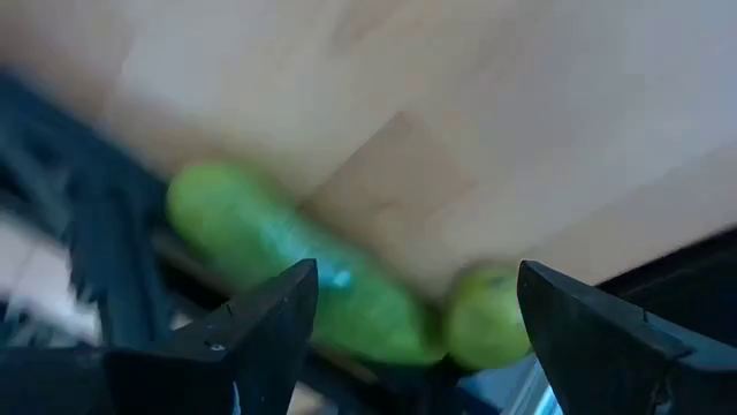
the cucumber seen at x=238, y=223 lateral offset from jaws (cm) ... left 6.8
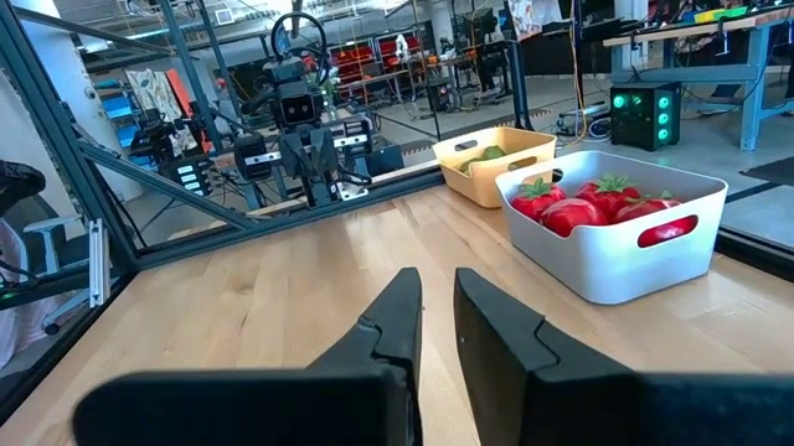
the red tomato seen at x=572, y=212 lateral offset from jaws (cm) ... right 15.5
